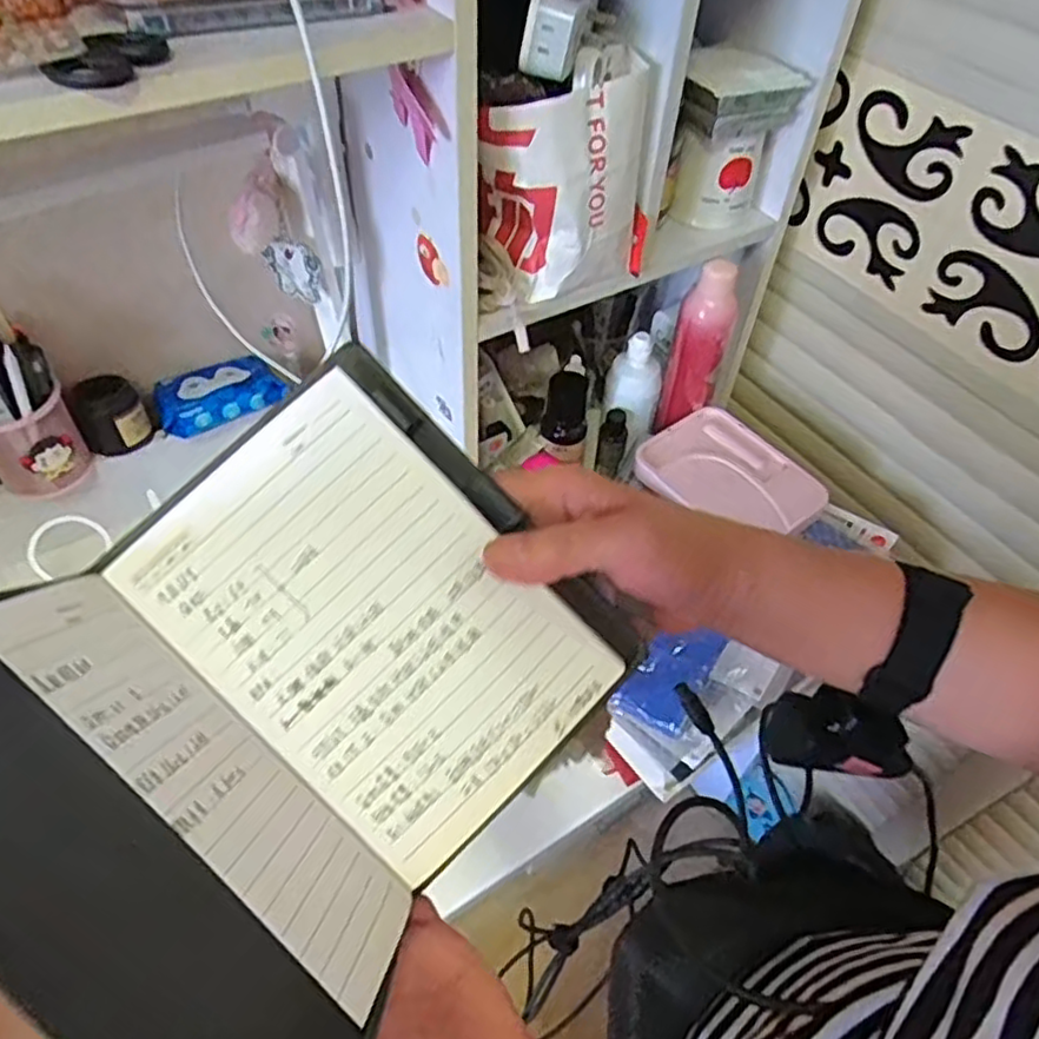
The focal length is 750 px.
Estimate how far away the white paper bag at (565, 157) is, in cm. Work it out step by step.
Edges: (581, 48), (579, 287)
Physical size ~ 19.2 cm
Size in the image = sqrt((581 - 579)**2 + (287 - 48)**2) = 239 px
Distance from the camera = focal length * physical size / size in the image = 750 * 19.2 / 239 = 60.3 cm
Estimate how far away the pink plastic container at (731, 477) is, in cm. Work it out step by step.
Edges: (661, 431), (798, 533)
Physical size ~ 17.7 cm
Size in the image = sqrt((798 - 661)**2 + (533 - 431)**2) = 171 px
Distance from the camera = focal length * physical size / size in the image = 750 * 17.7 / 171 = 77.6 cm
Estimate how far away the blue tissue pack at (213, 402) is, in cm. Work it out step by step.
Edges: (161, 429), (289, 383)
Physical size ~ 14.4 cm
Size in the image = sqrt((289 - 161)**2 + (429 - 383)**2) = 136 px
Distance from the camera = focal length * physical size / size in the image = 750 * 14.4 / 136 = 79.4 cm
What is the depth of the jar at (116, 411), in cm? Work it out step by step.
Edges: (92, 376), (130, 453)
Physical size ~ 8.6 cm
Size in the image = sqrt((130 - 92)**2 + (453 - 376)**2) = 86 px
Distance from the camera = focal length * physical size / size in the image = 750 * 8.6 / 86 = 75.0 cm
